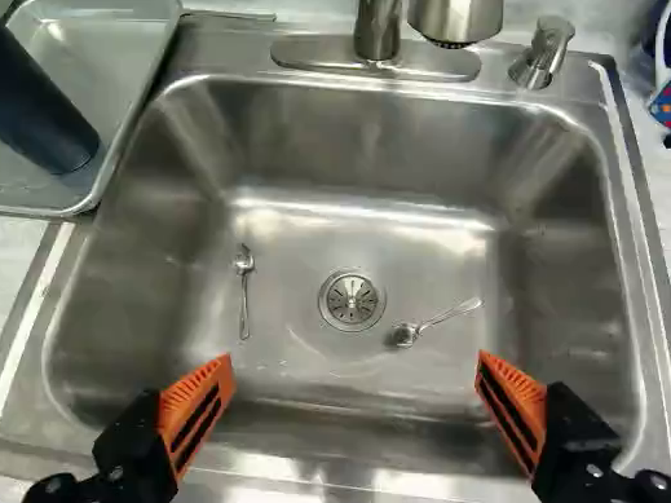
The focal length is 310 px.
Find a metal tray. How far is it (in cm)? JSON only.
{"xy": [80, 208], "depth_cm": 28.8}
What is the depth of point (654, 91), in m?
0.351
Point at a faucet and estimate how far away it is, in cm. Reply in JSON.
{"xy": [379, 12], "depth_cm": 30.9}
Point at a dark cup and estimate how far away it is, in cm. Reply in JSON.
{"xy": [8, 82], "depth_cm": 24.2}
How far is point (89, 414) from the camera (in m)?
0.266
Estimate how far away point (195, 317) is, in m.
0.466
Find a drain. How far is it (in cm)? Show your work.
Position in the image: (353, 300)
Endpoints: (327, 279), (372, 325)
Span in pixels = sqrt((372 - 327)**2 + (325 - 279)**2) = 64 px
Real span ~ 10.7 cm
Distance = focal length * real span / span in pixels = 310 * 10.7 / 64 = 51.8 cm
